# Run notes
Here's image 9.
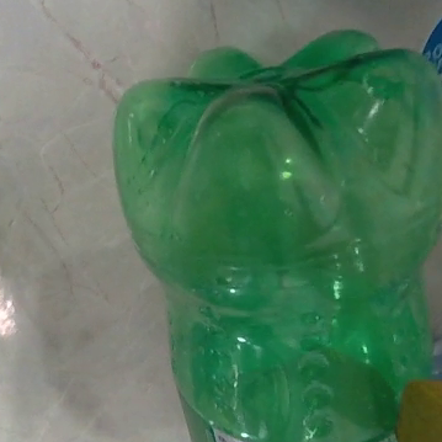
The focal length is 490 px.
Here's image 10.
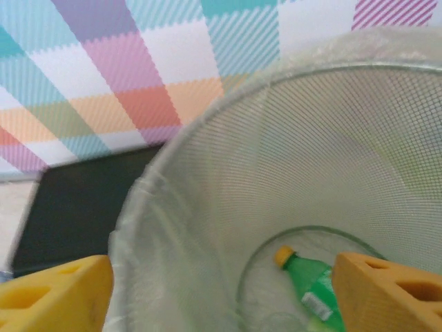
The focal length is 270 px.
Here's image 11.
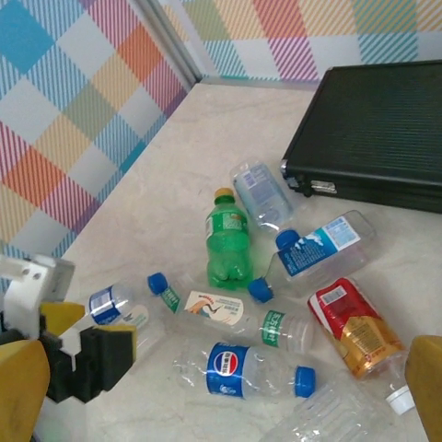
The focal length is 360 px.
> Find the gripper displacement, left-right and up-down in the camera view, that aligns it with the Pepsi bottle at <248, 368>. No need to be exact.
right: 3 cm and down: 23 cm
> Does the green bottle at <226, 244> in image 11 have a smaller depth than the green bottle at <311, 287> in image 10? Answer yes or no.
no
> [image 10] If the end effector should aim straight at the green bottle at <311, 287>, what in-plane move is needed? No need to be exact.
right: 11 cm and down: 20 cm
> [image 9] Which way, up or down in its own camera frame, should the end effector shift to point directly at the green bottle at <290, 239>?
up
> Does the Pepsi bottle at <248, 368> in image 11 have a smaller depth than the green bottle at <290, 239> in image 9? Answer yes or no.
no
